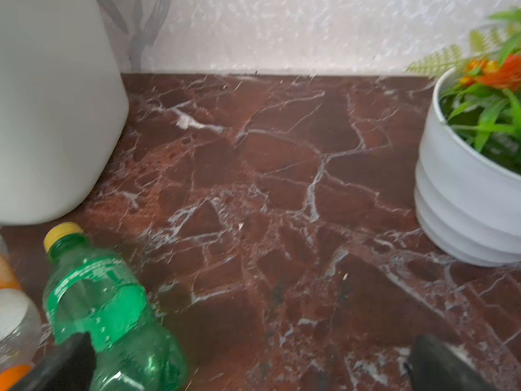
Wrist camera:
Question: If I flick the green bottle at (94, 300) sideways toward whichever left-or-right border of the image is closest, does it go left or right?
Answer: left

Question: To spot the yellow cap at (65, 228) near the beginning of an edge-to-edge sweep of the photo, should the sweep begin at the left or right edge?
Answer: left

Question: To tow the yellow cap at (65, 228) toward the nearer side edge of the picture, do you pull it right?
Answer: no

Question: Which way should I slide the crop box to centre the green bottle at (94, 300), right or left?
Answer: left

